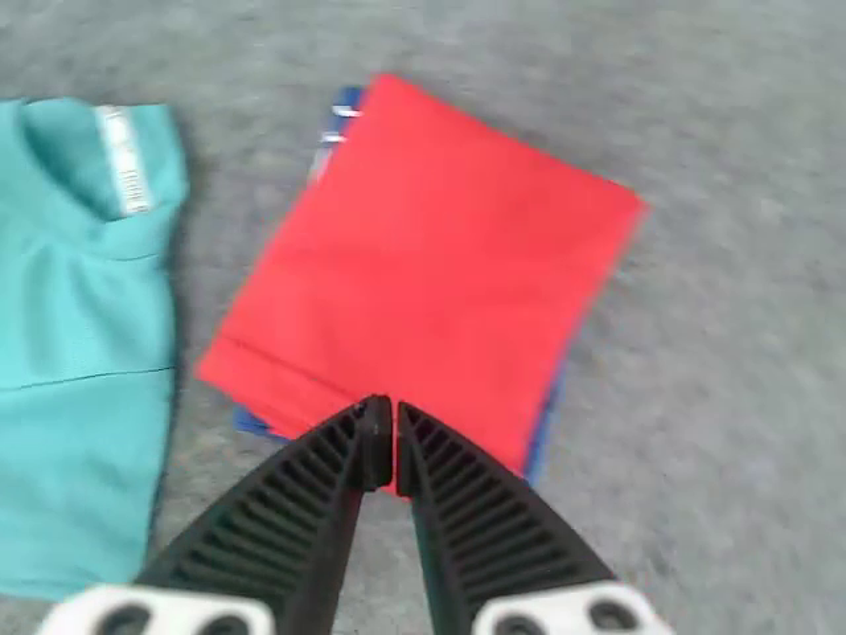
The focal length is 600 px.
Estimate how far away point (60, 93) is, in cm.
26.7
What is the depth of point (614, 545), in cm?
32.8
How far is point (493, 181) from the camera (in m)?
0.27
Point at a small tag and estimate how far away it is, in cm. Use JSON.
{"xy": [339, 126], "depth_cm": 28.1}
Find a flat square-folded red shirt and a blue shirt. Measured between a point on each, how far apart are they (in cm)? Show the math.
Flat square-folded red shirt: at (435, 265), depth ≈ 25.6 cm
Blue shirt: at (258, 425), depth ≈ 25.5 cm
Difference across the image ≈ 10.1 cm
Depth difference = 25.6 − 25.5 = 0.1 cm
Total distance = √(difference across the image² + depth difference²) = √(10.1² + 0.1²) = 10.1 cm
